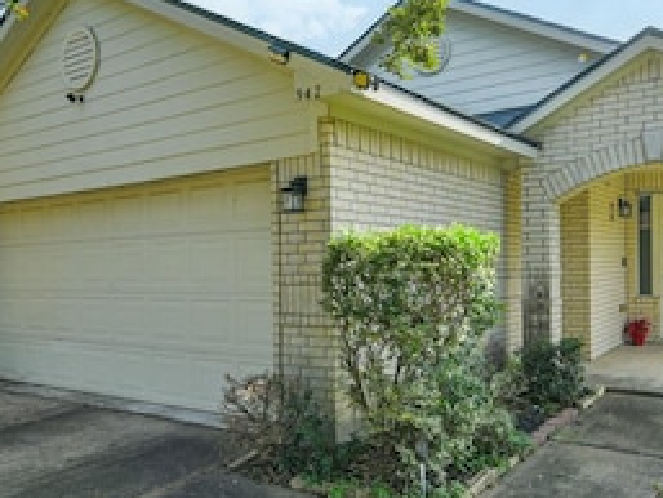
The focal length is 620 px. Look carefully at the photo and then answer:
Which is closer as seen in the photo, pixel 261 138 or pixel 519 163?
pixel 261 138

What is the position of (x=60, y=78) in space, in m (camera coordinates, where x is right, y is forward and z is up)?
(-3.25, 7.83, 2.07)

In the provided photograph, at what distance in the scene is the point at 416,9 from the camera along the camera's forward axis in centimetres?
593

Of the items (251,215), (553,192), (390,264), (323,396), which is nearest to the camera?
(390,264)

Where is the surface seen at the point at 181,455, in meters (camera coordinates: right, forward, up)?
(-1.28, 5.54, -1.81)

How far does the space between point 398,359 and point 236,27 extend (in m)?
3.33

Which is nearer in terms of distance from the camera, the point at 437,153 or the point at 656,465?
the point at 656,465

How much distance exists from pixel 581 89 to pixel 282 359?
4.76 metres

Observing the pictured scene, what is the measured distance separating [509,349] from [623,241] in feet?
13.9

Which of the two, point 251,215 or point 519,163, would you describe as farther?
point 519,163

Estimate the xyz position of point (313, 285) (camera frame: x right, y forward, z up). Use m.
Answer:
(-0.13, 5.42, -0.32)

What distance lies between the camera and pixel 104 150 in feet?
24.1

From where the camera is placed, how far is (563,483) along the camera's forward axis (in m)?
4.58

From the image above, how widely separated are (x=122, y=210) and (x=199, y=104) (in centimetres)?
200

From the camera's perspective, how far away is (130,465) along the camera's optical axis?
536 centimetres

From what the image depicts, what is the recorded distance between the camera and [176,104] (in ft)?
21.5

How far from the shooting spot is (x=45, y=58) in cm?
804

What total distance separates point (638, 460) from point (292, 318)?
10.4 ft

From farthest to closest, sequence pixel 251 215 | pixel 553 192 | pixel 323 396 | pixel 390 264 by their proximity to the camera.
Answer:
pixel 553 192 > pixel 251 215 > pixel 323 396 > pixel 390 264

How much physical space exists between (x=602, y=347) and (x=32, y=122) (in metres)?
8.76

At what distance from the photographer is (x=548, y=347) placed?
269 inches

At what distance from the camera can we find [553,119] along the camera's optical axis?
296 inches

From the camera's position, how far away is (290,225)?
559 cm
